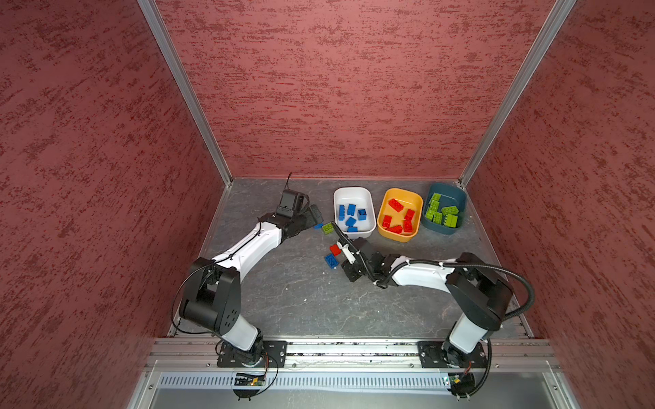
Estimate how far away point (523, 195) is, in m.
0.891
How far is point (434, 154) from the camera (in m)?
1.160
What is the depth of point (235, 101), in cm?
95.4
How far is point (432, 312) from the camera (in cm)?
84.4
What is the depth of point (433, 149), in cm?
113.4
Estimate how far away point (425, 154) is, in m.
1.159
